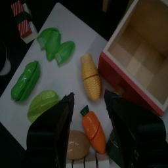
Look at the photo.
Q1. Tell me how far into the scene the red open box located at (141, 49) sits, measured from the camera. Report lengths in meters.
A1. 0.247

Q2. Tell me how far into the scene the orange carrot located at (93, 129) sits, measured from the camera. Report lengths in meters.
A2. 0.200

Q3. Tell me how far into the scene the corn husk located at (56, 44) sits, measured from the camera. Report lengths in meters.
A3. 0.256

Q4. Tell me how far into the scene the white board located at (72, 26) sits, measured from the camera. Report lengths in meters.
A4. 0.273

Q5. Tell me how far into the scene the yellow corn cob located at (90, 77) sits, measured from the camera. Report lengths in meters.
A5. 0.213

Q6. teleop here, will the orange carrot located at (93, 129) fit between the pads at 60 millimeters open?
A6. yep

